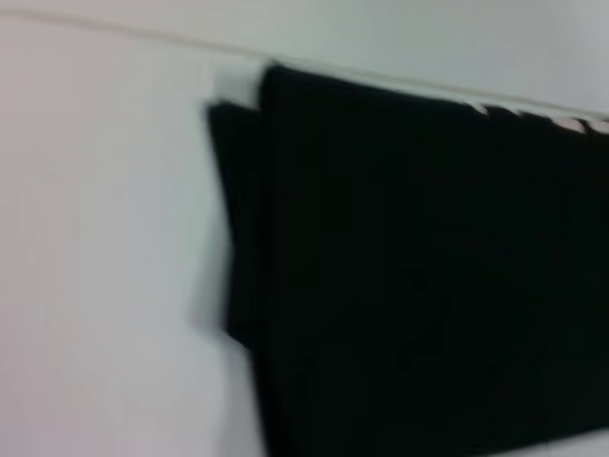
The distance between the lens and the spot at pixel (104, 22) is 32.6 cm.
From the viewpoint of this photo, the spot at pixel (73, 121) is 28.6 cm away.
Measured from the camera, the spot at pixel (127, 325) is 24.4 cm away.
Between the spot at pixel (326, 252) and the spot at pixel (105, 398), the nearer to the camera turns out to be the spot at pixel (105, 398).
The actual distance between the spot at pixel (105, 398) and the spot at pixel (73, 121) is close to 13.7 cm.
The scene depth at the spot at pixel (140, 134) is 29.8 cm.
The scene depth at the spot at pixel (124, 82) is 31.1 cm.
